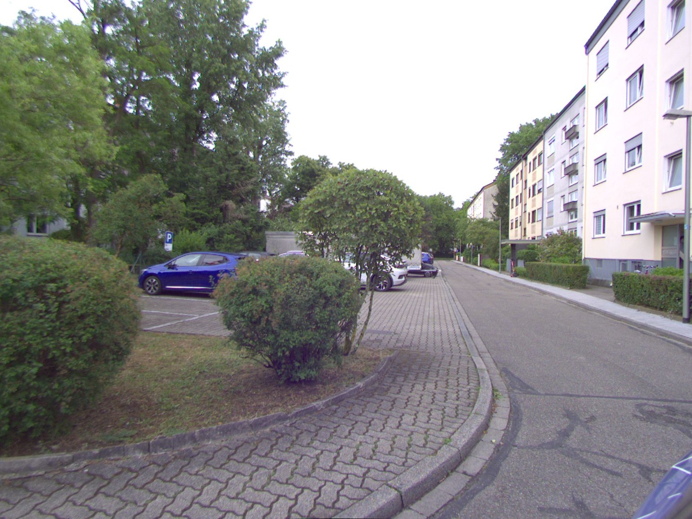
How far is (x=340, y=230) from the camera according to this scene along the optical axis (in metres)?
6.62

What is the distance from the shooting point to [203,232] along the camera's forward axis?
857 inches

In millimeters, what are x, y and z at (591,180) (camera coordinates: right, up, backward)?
(13698, 4228, -24076)

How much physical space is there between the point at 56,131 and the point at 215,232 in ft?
50.2

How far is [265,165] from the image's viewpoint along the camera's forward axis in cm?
4769

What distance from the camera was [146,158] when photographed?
2690 cm

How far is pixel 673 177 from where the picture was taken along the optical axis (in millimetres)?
16299

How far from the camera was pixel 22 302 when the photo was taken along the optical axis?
2761 mm

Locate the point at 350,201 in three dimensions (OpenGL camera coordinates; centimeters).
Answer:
(5, 74, -566)

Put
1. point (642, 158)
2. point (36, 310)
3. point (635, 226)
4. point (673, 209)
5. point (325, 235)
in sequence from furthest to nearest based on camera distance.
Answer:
point (635, 226) → point (642, 158) → point (673, 209) → point (325, 235) → point (36, 310)

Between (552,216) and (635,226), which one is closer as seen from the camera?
(635,226)

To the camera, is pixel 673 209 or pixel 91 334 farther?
pixel 673 209

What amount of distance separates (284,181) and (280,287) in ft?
158

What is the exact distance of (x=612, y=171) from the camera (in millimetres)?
21319

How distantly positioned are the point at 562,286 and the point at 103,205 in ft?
61.6

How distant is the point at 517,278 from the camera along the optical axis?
85.6ft

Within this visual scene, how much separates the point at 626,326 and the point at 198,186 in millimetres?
24024

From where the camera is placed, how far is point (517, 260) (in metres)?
32.9

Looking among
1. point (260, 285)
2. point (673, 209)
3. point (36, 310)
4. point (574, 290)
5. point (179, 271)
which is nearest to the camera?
point (36, 310)

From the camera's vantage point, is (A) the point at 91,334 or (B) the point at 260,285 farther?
(A) the point at 91,334

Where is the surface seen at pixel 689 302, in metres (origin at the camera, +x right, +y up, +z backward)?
(7.50, -0.91, -9.48)

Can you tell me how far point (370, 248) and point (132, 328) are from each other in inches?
199

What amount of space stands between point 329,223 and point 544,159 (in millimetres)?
42289
